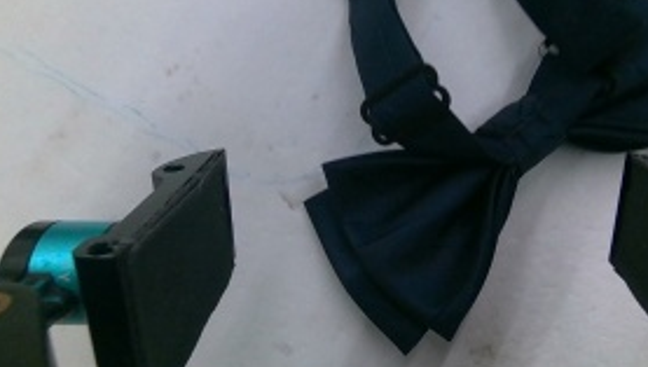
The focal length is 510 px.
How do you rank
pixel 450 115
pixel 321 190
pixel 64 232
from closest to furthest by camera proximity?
pixel 64 232 → pixel 450 115 → pixel 321 190

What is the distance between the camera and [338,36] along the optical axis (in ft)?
0.501

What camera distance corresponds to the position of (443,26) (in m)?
0.149

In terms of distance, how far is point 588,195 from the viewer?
0.138 m

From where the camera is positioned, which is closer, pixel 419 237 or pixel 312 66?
pixel 419 237

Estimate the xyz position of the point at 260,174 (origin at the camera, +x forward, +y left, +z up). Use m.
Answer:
(0.150, 0.018, 0.003)

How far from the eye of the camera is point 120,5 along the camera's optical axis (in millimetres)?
163

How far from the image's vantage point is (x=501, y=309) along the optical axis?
13.7cm

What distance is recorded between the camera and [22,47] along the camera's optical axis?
16.5 cm

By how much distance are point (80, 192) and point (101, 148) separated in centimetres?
1.4

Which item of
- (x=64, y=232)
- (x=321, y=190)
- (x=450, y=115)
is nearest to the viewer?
(x=64, y=232)

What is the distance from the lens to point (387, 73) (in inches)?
4.86

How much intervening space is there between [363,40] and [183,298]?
8.0 centimetres

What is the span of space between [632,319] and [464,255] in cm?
5.2

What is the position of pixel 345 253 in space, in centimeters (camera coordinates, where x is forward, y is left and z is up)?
(13.7, -0.6, -1.9)

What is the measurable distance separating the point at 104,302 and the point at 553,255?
115 mm

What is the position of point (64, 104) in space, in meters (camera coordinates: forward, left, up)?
(0.161, 0.079, 0.024)

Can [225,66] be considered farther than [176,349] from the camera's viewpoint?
Yes

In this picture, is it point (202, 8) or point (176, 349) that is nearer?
point (176, 349)

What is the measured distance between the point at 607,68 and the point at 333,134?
7.7 cm

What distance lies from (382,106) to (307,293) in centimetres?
5.7

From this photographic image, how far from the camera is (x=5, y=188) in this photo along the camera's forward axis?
6.29 inches

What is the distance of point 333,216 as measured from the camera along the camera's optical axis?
14.0 cm
